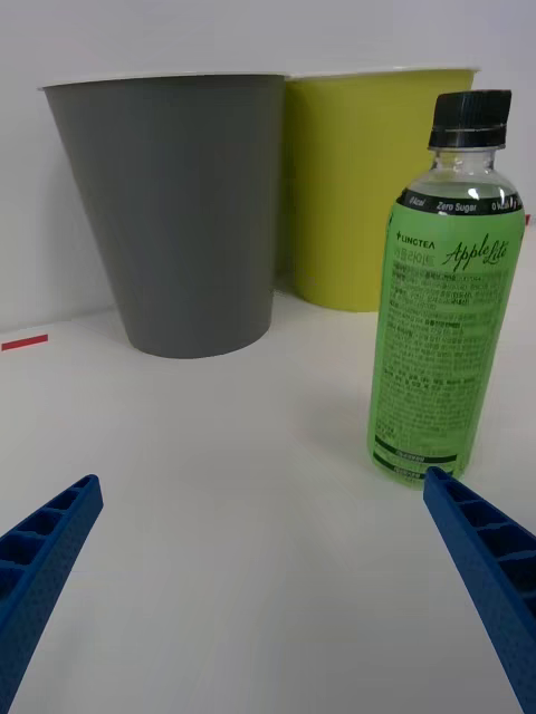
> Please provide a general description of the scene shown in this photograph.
Two tapered bins, one dark grey and one yellow-green, stand at the back of a white surface against a pale wall. A green drink bottle with a black cap stands in front of them on the right. The two blue fingers of a gripper are visible at the lower left and lower right edges.
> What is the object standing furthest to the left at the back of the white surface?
A dark grey tapered bin.
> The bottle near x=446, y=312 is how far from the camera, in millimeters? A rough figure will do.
205 mm.
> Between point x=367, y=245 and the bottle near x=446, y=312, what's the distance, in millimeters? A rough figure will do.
258 mm.
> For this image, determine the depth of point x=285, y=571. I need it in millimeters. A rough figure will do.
218 mm.
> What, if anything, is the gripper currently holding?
It is holding nothing.
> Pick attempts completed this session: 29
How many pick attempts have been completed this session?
A total of 29 pick attempts have been completed this session.
